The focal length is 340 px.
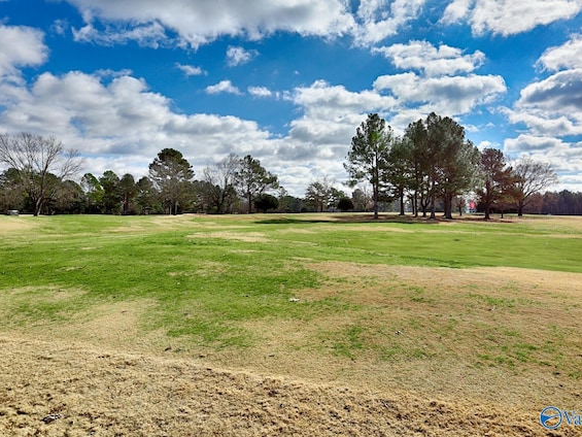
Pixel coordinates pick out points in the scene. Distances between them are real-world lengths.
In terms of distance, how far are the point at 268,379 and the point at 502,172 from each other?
2613 inches

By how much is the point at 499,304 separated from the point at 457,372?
3.17 meters

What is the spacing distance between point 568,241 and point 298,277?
75.6 feet

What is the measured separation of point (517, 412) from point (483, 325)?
235 centimetres

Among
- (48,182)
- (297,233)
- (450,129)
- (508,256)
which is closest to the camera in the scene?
(508,256)

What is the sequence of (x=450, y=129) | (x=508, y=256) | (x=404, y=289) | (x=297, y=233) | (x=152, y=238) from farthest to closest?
(x=450, y=129) → (x=297, y=233) → (x=152, y=238) → (x=508, y=256) → (x=404, y=289)

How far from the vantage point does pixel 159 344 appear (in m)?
5.04

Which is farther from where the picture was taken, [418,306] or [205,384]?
[418,306]

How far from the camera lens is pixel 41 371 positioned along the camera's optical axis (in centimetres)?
427

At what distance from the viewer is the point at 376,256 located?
13.7 m

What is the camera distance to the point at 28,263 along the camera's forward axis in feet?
37.4

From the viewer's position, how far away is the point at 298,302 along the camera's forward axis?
7045 mm

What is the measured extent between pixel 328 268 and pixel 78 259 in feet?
28.1

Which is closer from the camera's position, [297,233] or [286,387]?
[286,387]

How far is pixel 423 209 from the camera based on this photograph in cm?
5586

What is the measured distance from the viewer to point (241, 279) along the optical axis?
352 inches

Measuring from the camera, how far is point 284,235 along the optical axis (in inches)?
932

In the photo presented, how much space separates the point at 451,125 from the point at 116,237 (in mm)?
43631

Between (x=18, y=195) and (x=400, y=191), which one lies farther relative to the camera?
(x=18, y=195)

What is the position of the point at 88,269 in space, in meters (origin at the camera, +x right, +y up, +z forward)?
(-6.01, -1.52, 10.23)

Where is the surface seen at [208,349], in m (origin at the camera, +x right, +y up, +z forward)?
(-1.16, -1.85, 4.83)

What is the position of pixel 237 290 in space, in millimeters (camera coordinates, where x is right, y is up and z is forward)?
(-1245, -1672, 8002)

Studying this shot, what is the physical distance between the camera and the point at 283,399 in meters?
3.65
